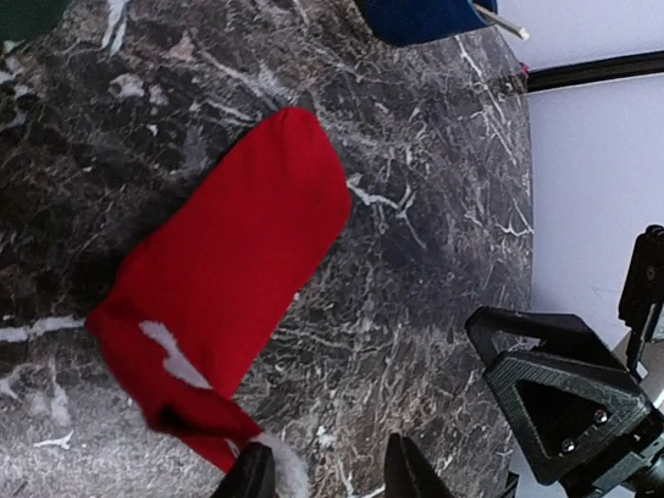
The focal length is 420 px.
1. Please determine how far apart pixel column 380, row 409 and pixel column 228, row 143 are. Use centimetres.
20.9 centimetres
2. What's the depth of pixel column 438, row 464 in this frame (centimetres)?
36.2 centimetres
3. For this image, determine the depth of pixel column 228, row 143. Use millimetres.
197 millimetres
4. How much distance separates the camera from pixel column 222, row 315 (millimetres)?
182 millimetres
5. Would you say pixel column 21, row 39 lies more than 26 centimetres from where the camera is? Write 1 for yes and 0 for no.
0
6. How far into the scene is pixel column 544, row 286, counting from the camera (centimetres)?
65.4 centimetres
